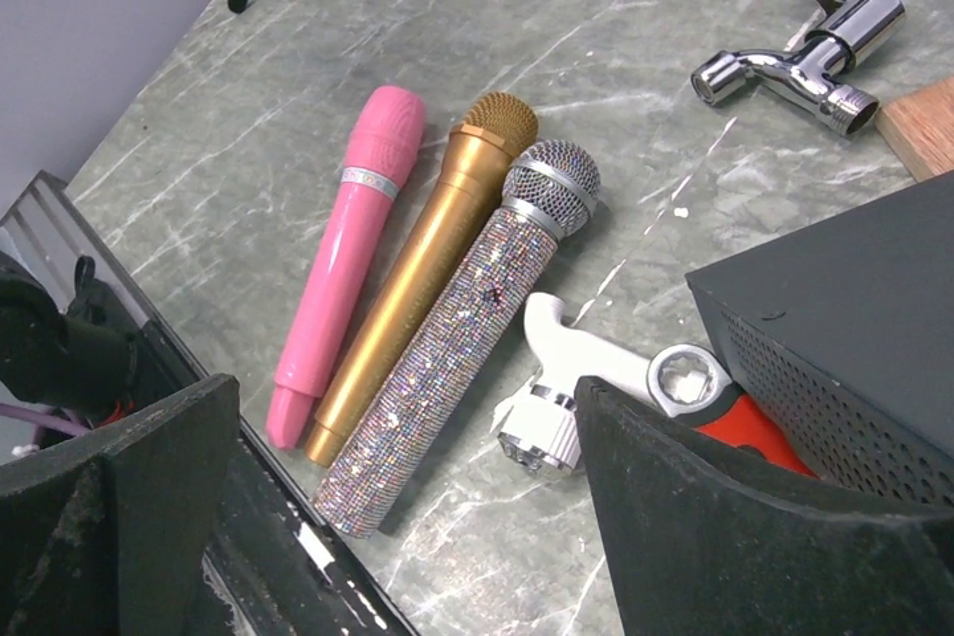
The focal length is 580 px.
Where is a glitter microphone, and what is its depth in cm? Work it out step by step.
Location: (550, 191)
Opposite edges: (346, 532), (577, 147)
Size in the image = √((577 - 346)² + (532 - 147)²) = 449 px
True size ≈ 22.8 cm
Depth = focal length · true size / size in the image = 580 · 22.8 / 449 = 29.5 cm
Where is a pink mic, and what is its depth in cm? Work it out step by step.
Location: (386, 133)
Opposite edges: (287, 449), (401, 89)
Size in the image = √((401 - 287)² + (449 - 89)²) = 378 px
True size ≈ 23.2 cm
Depth = focal length · true size / size in the image = 580 · 23.2 / 378 = 35.6 cm
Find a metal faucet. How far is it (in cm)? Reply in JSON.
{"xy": [800, 72], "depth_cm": 27.9}
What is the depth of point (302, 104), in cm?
46.0
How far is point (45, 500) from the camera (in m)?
0.075
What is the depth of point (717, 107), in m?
0.313
